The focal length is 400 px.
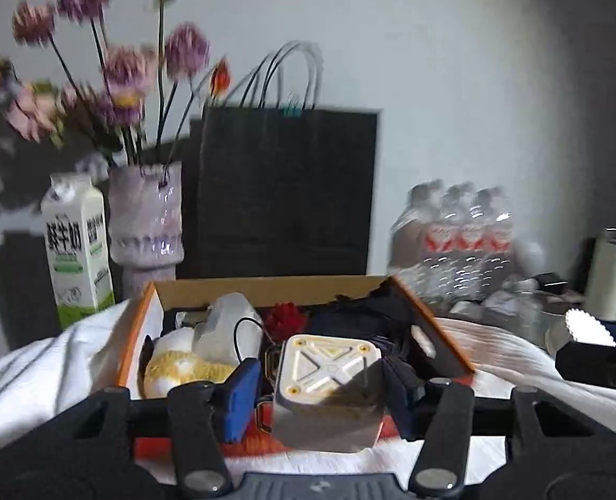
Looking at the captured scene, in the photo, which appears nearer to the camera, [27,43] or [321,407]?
[321,407]

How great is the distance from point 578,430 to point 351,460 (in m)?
0.298

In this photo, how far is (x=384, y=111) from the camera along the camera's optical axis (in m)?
0.634

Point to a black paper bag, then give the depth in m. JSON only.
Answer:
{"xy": [289, 194], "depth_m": 0.559}

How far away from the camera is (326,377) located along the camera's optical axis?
135mm

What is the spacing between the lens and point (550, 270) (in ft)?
2.494

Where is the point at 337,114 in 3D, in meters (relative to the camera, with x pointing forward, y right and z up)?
(0.533, 0.040, 0.191)

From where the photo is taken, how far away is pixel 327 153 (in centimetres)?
54.6

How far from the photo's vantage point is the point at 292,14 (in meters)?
0.570

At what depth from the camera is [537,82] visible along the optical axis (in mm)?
638

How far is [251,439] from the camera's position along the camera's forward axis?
30.7cm

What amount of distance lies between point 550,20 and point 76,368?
3.197 feet

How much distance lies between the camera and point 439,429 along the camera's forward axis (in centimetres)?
7.4

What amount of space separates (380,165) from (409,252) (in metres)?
0.169

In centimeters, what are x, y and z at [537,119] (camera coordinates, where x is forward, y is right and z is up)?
(66.1, 45.1, 26.3)

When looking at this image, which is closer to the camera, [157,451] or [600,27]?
[157,451]

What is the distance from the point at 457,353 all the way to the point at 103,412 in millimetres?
361

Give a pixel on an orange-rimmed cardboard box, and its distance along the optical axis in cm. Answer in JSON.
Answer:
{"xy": [438, 332], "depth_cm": 41.2}

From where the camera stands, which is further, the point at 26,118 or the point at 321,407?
the point at 26,118
